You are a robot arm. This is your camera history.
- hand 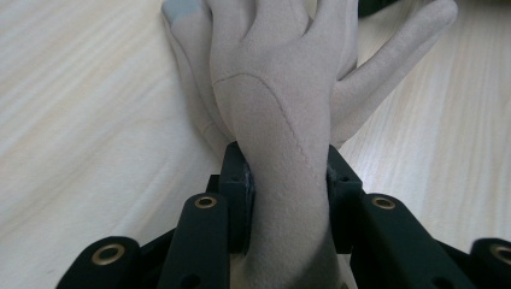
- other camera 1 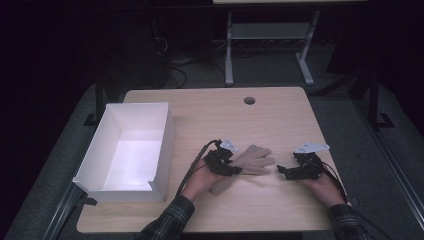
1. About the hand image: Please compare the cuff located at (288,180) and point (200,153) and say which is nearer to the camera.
The cuff located at (288,180).
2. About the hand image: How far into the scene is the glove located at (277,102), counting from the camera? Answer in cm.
9 centimeters.
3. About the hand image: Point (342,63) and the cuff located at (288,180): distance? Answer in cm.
6 centimeters.
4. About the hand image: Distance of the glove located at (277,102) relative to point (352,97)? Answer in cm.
4 centimeters.
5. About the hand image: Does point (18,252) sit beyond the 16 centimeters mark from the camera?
Nope.
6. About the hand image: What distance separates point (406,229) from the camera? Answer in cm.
6 centimeters.
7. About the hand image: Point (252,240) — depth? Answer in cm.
8 centimeters.
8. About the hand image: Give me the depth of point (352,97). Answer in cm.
11 centimeters.
